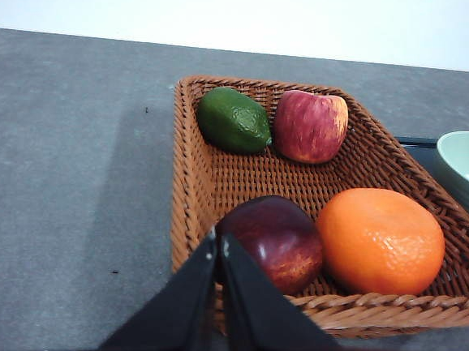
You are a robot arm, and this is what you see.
Panning which way, right or left, would be sensible if you want the streaked red apple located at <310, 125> centred in the shot?
Options: right | left
Answer: right
If someone meant to list the bright orange fruit located at <382, 241> and the streaked red apple from right to left but mistakenly went left to right, which would they name first, the bright orange fruit located at <382, 241> or the streaked red apple?
Options: the bright orange fruit | the streaked red apple
Answer: the streaked red apple
Suppose a leash fixed at the camera lets a toy go as far as the streaked red apple at most. Could the toy get to the bright orange fruit located at <382, 241>?
Options: yes | no
Answer: yes
If the items were numbered upward starting from the bottom of the picture, which of the streaked red apple or the bright orange fruit located at <382, 241> gets the larger number?
Options: the bright orange fruit | the streaked red apple
Answer: the streaked red apple
In the OpenGL convention, where the camera looks down the negative z axis, which object has a z value nearer to zero, the streaked red apple or the bright orange fruit located at <382, 241>?
Options: the bright orange fruit | the streaked red apple
Answer: the bright orange fruit
